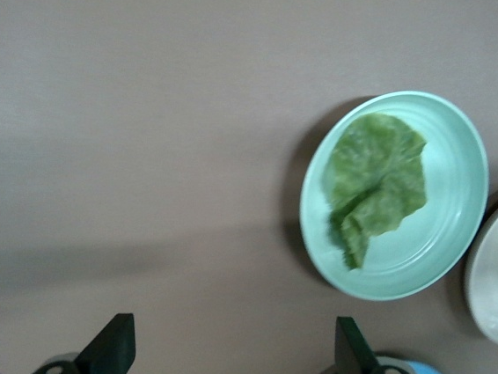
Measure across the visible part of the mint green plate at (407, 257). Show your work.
True size ≈ 19.3 cm
Edges: (345, 292), (442, 99)
Size in the image = √((442 − 345)² + (292 − 99)²) = 216 px
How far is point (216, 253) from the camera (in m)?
0.303
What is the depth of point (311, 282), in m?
0.332
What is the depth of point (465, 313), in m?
0.391
